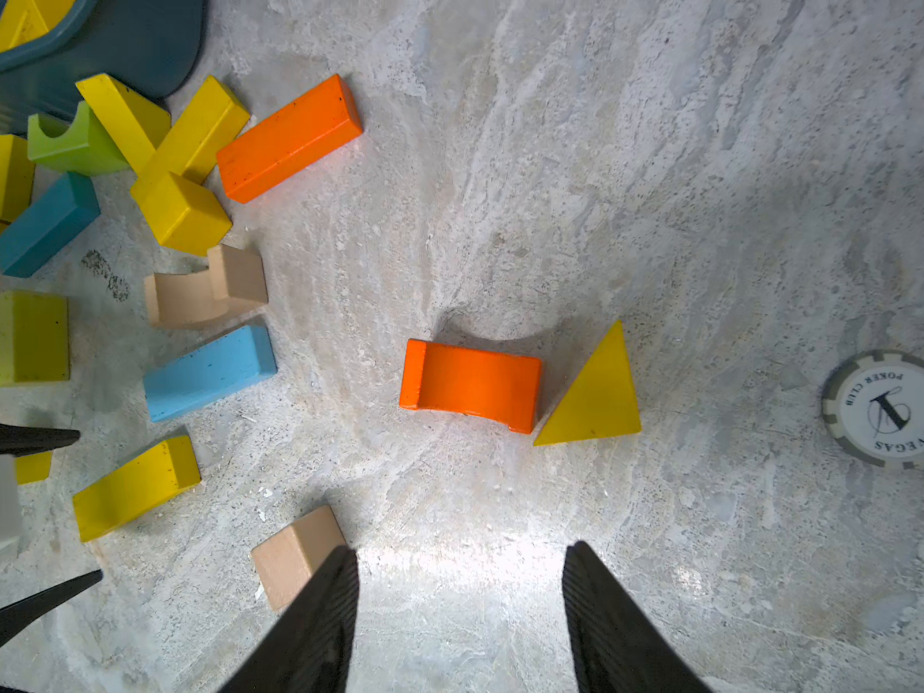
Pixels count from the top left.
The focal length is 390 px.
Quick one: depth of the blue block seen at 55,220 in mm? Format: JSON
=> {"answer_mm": 275}
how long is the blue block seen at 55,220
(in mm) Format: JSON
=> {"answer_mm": 93}
